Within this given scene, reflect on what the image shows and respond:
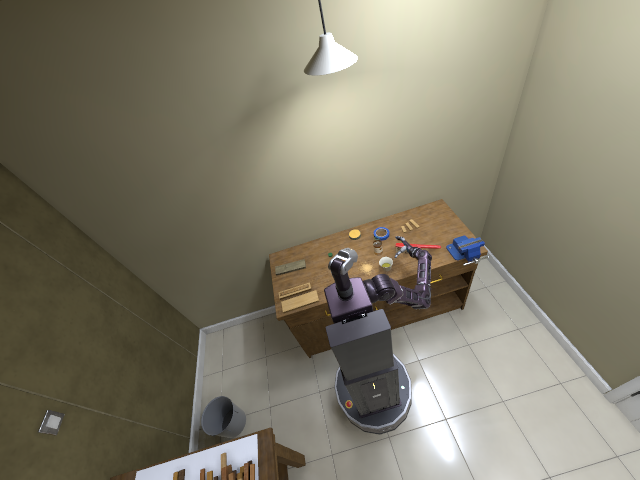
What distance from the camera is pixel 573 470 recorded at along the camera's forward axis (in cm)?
162.0

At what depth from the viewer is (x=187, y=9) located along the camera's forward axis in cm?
113.7

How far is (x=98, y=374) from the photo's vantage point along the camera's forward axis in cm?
152.8

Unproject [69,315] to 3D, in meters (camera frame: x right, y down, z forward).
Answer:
(-1.305, 0.393, 1.472)

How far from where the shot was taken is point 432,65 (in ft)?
4.889

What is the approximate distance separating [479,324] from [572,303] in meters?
0.620

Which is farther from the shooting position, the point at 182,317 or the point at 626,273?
the point at 182,317

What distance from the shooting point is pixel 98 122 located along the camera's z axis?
1.343 metres

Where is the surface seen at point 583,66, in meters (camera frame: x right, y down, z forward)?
(1.243, -0.818, 1.332)

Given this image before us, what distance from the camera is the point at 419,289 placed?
1.444 meters

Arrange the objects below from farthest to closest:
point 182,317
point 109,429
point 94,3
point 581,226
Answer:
1. point 182,317
2. point 581,226
3. point 109,429
4. point 94,3

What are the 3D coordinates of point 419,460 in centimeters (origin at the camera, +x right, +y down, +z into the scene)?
(63.2, 140.1, 179.5)

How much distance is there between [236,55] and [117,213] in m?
1.149

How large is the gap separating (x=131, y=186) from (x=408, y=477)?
2.403m

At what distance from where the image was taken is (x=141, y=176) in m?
1.566

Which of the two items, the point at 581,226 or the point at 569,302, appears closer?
the point at 581,226

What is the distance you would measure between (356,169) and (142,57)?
4.008 ft

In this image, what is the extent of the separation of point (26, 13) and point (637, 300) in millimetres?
2953

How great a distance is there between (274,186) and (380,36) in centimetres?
96.4

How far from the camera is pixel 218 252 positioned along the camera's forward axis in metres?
2.078

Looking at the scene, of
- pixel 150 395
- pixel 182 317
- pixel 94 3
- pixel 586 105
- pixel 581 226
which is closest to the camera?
pixel 94 3

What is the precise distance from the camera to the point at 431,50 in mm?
1438

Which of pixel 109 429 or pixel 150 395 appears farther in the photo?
pixel 150 395
